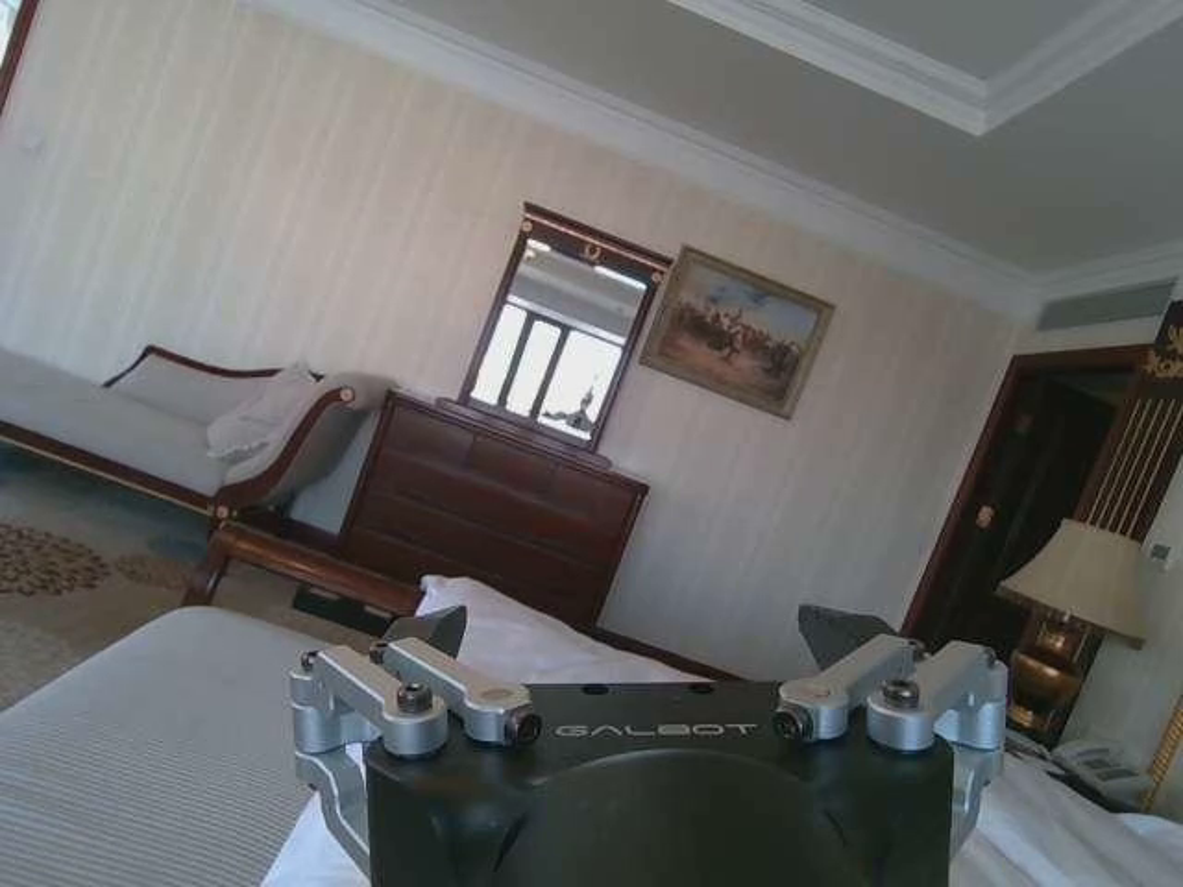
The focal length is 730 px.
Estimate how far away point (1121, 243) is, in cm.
295.0
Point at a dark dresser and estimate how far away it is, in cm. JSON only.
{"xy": [457, 498], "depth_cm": 303.2}
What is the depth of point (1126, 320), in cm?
293.2
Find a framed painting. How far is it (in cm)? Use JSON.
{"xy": [736, 333], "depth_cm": 351.0}
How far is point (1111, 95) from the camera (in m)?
2.12
